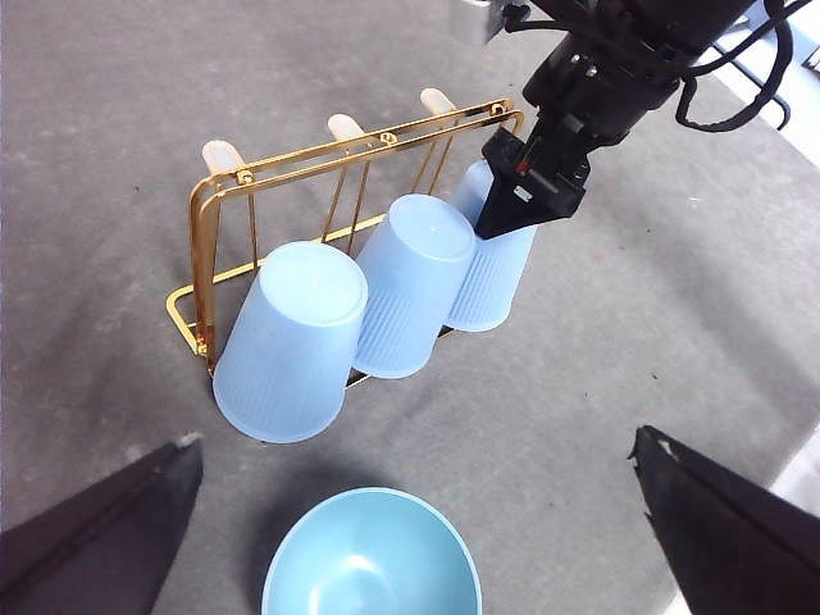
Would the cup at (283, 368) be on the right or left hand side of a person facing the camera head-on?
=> right
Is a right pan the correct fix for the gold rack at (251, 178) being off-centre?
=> no
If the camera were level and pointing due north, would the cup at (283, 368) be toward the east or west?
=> west
